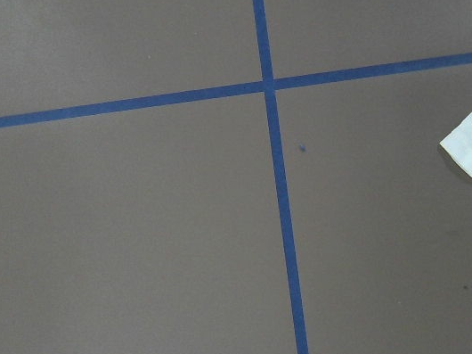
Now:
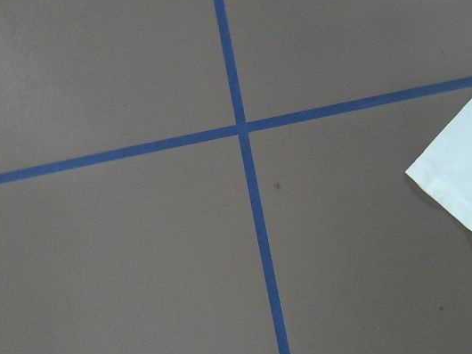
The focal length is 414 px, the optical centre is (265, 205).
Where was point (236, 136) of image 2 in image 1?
[262, 93]
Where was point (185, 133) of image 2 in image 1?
[208, 86]
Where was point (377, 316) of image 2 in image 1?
[398, 292]
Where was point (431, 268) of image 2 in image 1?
[458, 246]
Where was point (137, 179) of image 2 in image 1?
[153, 132]
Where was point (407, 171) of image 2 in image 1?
[441, 143]
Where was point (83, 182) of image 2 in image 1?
[95, 131]
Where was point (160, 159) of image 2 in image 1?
[179, 112]
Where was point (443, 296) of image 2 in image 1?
[469, 276]
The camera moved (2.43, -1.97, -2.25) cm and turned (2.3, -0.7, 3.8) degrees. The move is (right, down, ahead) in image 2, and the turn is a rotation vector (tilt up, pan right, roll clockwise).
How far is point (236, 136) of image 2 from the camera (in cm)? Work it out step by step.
Match in image 1: (262, 93)
Lens distortion: small
With the camera's turn undone = (262, 93) rotated by (-2.3, 0.7, -3.8) degrees = (260, 111)
Shift in y = 111 - 136 = -25 px
Pixels from centre = 111 - 205 = -94 px
Depth = (focal length * move down - pixels from centre * move ahead) / shift = (414 * (-1.97) - (-94) * (-2.25)) / (-25) = (-815.58 - 211.5) / (-25) = -1027.08 / (-25) = 41.1 cm
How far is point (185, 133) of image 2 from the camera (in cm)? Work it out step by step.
Match in image 1: (208, 86)
Lens distortion: small
With the camera's turn undone = (208, 86) rotated by (-2.3, 0.7, -3.8) degrees = (207, 108)
Shift in y = 108 - 133 = -25 px
Pixels from centre = 108 - 205 = -97 px
Depth = (focal length * move down - pixels from centre * move ahead) / shift = (414 * (-1.97) - (-97) * (-2.25)) / (-25) = (-815.58 - 218.25) / (-25) = -1033.83 / (-25) = 41.4 cm
